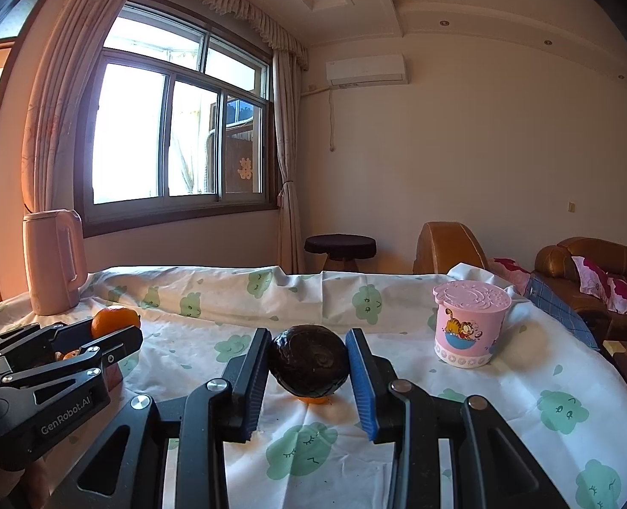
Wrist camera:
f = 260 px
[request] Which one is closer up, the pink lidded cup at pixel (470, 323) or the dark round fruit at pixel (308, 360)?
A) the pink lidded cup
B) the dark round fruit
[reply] B
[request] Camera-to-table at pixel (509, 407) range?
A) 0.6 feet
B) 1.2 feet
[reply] A
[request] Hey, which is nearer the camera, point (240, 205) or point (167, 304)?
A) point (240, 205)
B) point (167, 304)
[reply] B
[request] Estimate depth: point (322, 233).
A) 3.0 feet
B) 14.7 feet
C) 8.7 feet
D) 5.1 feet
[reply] C
